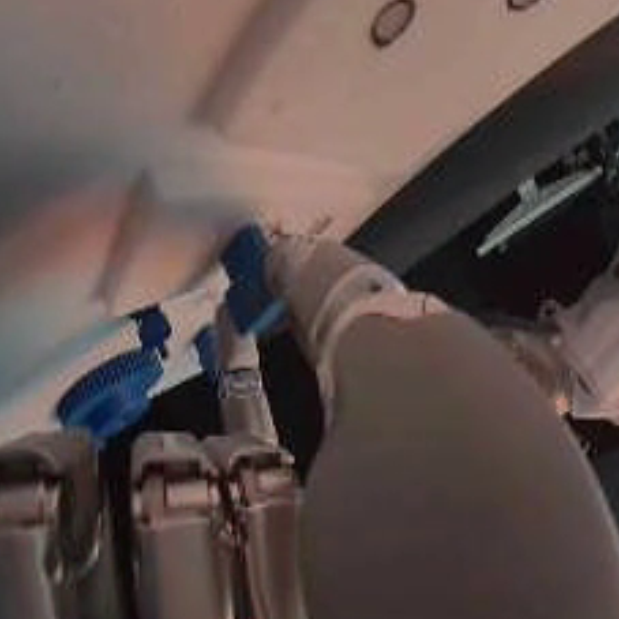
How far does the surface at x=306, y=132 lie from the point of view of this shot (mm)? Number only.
101
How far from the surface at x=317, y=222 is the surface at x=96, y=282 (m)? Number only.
0.095
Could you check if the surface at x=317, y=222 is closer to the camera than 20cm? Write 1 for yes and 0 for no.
1
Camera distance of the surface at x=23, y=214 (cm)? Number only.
6.5
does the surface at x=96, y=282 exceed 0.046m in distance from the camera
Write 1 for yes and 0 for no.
1
